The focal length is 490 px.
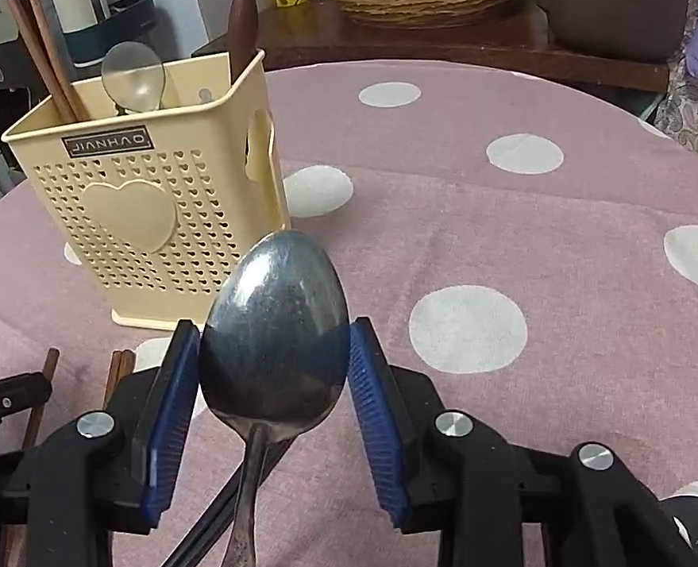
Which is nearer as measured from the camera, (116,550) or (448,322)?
(116,550)

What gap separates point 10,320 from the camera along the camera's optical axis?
324mm

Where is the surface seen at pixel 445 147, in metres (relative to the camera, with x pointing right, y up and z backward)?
(0.088, 0.119, -0.421)

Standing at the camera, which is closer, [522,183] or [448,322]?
[448,322]

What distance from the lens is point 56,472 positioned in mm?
65

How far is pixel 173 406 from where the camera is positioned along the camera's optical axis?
9.2cm

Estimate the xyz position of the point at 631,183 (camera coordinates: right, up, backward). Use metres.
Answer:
(0.237, 0.072, -0.350)

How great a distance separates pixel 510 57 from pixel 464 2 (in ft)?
0.402

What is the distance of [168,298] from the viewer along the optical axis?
28.6cm

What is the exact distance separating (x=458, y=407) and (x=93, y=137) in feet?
0.737

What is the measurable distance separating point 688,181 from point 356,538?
0.371m

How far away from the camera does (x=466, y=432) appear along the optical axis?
8.5cm

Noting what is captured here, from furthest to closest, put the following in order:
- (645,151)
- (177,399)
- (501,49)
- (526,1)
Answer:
(526,1)
(501,49)
(645,151)
(177,399)

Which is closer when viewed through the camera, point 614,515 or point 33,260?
point 614,515

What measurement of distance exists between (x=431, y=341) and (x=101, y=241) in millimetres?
198

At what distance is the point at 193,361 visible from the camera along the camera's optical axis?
0.373 feet

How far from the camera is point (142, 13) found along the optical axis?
716 millimetres

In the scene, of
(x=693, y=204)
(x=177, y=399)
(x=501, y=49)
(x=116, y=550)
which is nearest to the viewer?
(x=177, y=399)

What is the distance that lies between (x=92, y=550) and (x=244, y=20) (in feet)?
0.749

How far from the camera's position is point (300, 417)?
124 millimetres

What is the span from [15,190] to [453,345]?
528 mm

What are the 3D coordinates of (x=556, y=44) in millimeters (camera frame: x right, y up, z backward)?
(299, 313, -574)

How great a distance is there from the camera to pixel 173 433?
0.089 metres
